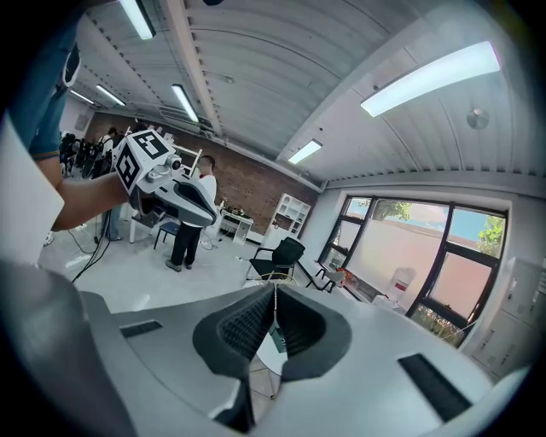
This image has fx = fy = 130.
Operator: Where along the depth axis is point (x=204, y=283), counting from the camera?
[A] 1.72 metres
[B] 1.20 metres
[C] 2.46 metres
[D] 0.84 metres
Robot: A
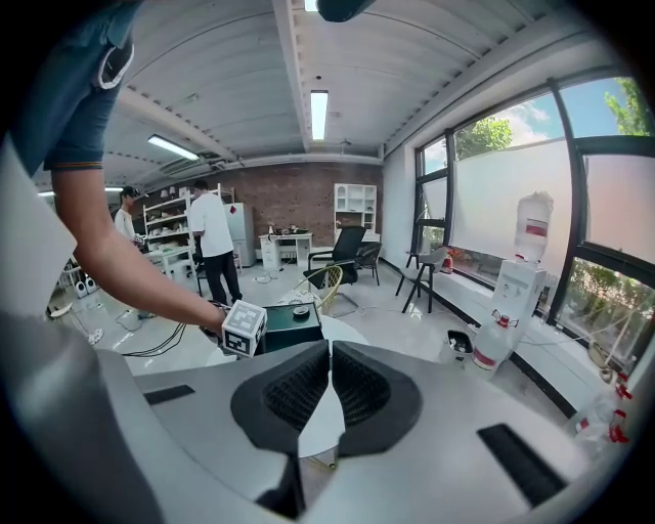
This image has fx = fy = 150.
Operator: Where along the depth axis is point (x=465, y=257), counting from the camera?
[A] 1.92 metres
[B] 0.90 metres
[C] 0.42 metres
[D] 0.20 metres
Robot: A
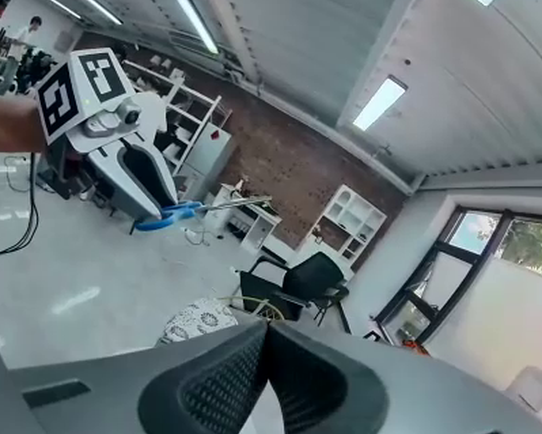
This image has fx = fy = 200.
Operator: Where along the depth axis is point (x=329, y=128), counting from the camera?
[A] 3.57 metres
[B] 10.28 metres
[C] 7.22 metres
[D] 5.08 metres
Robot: A
